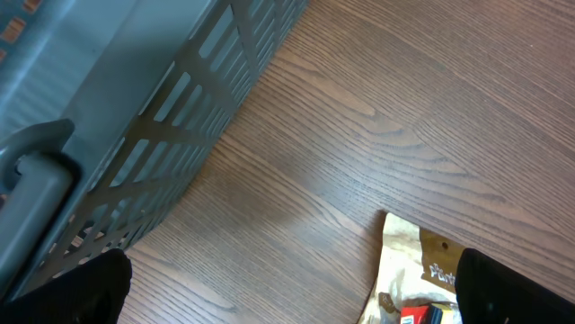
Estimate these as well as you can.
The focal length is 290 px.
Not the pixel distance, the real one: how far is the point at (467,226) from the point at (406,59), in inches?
~8 inches
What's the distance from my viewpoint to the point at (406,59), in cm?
About 35 centimetres.
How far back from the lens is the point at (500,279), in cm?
Looks like 8 centimetres.
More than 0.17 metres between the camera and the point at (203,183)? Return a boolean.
true
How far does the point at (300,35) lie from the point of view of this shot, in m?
It's roughly 0.35 metres from the lens.
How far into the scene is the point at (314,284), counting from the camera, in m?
About 0.34 metres from the camera.
